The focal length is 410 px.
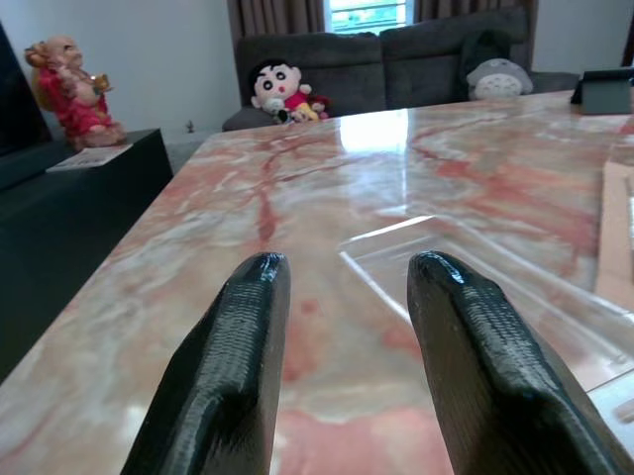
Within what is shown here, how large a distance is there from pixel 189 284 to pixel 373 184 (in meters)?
0.237

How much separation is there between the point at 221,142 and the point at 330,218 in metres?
0.442

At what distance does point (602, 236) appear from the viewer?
0.931 feet

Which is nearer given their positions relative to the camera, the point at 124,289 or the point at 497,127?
the point at 124,289

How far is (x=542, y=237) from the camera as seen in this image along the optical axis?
12.08 inches

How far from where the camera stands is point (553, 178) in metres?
0.413

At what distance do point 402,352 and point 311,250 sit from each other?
0.136m

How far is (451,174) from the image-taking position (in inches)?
17.91

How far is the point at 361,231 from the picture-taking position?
1.160 ft

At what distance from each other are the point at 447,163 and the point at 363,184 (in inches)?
4.58

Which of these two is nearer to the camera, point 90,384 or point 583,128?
point 90,384

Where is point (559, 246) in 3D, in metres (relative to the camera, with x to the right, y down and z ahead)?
(0.174, 0.007, 0.292)

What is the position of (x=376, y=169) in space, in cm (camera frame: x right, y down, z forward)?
(7.0, -8.4, 50.1)

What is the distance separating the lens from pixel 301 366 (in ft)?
0.716

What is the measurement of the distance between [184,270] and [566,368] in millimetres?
311

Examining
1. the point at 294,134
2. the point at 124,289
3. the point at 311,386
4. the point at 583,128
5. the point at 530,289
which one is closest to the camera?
the point at 311,386

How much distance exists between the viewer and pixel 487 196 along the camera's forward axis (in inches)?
15.30

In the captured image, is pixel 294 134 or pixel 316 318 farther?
pixel 294 134

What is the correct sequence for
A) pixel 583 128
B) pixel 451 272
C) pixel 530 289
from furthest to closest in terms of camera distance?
1. pixel 583 128
2. pixel 530 289
3. pixel 451 272

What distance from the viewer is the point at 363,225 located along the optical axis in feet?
1.195

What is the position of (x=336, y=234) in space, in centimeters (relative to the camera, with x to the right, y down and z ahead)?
(1.3, -0.3, 35.4)

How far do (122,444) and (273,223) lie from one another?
0.792 ft

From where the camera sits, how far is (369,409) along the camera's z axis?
0.616 ft
